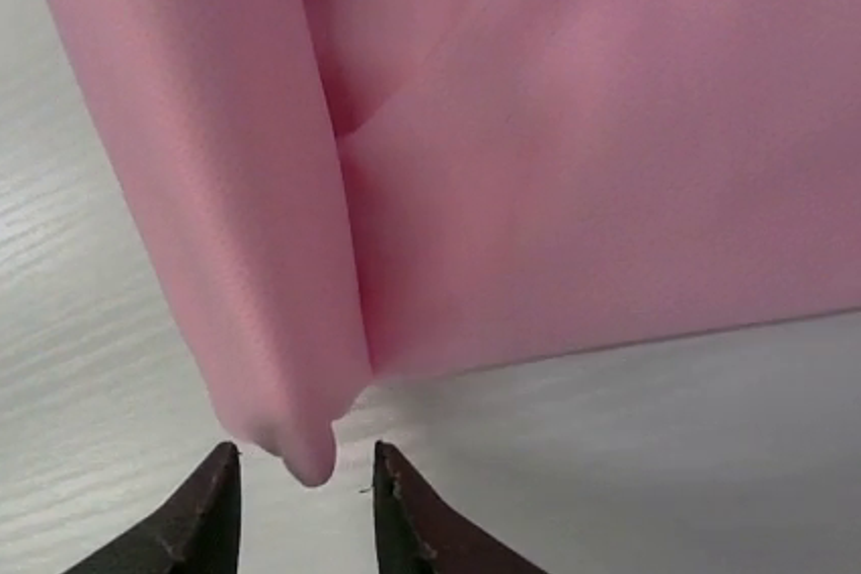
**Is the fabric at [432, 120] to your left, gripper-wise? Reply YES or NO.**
NO

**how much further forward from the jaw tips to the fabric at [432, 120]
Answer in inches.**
2.3

